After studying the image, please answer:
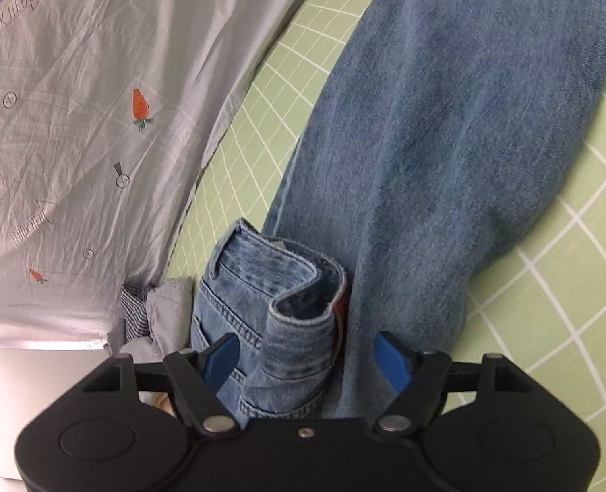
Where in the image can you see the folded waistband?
(279, 306)

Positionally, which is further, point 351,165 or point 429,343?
point 351,165

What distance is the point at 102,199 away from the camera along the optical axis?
472 mm

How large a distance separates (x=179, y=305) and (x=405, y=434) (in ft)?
1.47

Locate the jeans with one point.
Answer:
(444, 145)

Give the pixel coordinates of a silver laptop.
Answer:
[41,387]

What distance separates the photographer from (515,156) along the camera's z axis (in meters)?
0.12

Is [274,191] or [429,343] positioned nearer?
[429,343]

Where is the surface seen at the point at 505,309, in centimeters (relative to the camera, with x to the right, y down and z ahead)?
(11.0, 3.3, 13.4)

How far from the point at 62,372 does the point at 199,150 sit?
0.71 metres

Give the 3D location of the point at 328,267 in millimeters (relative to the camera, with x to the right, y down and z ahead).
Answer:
(15, 12, 171)

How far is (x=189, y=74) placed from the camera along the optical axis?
1.288 feet

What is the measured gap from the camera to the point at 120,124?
1.325 feet

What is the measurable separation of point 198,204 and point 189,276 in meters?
0.13

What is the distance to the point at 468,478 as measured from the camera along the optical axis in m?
0.03

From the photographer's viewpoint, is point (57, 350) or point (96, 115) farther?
point (57, 350)

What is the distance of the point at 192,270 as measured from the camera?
482mm

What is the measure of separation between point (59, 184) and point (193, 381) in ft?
1.79

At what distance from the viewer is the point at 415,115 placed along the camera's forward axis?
166mm

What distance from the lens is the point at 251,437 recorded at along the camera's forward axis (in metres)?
0.05
